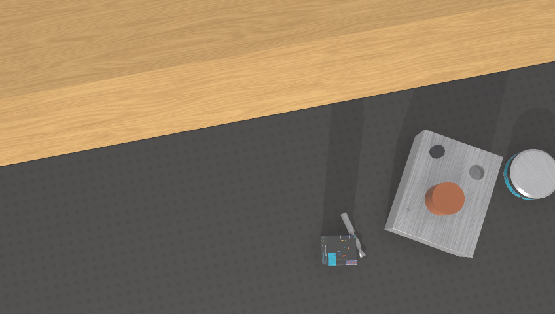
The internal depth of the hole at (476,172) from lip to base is 1.7 centimeters.
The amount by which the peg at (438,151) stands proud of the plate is 1.3 centimeters.
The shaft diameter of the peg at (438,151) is 2.2 centimeters.
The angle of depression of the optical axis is 81°.
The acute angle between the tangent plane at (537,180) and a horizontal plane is 0°.
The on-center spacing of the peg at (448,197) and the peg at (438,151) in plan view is 7.9 centimeters.
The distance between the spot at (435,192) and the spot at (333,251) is 18.3 centimeters.
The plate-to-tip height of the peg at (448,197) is 4.2 centimeters.
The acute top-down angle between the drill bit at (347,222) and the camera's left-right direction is 66°.
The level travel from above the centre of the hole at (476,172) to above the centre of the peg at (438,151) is 7.3 centimeters.
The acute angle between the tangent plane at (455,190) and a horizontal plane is 0°.
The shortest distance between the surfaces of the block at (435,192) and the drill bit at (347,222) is 4.9 centimeters.
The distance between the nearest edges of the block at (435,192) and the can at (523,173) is 2.8 centimeters.
